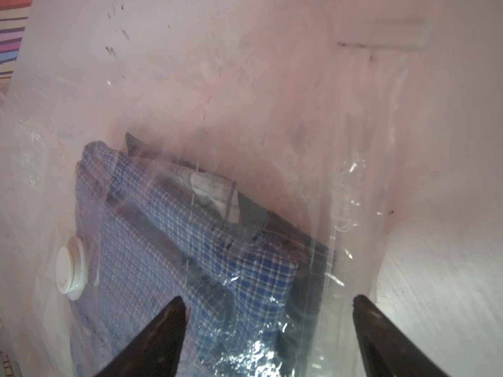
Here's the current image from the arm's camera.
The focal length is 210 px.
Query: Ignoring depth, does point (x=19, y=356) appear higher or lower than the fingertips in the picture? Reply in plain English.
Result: Point (x=19, y=356) is lower in the picture.
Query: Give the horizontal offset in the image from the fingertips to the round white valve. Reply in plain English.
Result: The left/right gap between the gripper fingers and the round white valve measures 18 cm to the left.
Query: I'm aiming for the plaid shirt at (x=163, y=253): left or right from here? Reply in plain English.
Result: To grasp the plaid shirt at (x=163, y=253), the jaws have to slide left.
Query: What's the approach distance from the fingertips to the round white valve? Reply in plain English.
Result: Along where the gripper points, the separation between its tips and the round white valve is 8 cm.
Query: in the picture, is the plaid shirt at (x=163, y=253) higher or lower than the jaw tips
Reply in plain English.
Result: In the picture, the plaid shirt at (x=163, y=253) appears higher than the jaw tips.
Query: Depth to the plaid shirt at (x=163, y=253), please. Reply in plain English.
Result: The distance from the camera to the plaid shirt at (x=163, y=253) is 14 cm.
